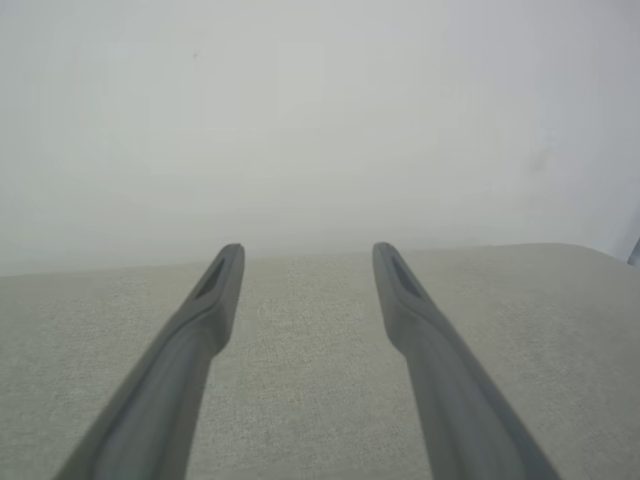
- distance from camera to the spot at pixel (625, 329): 358 millimetres.
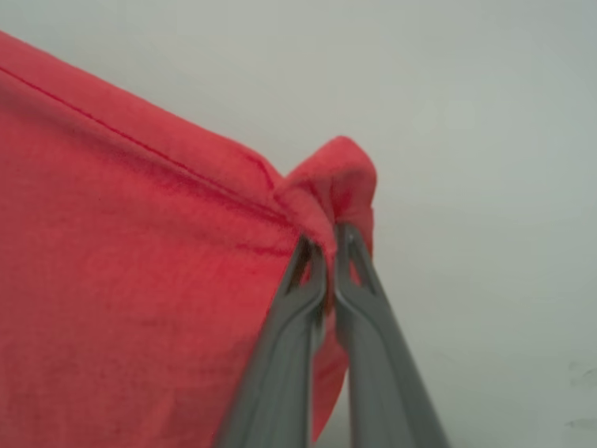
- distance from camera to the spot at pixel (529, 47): 301 millimetres.
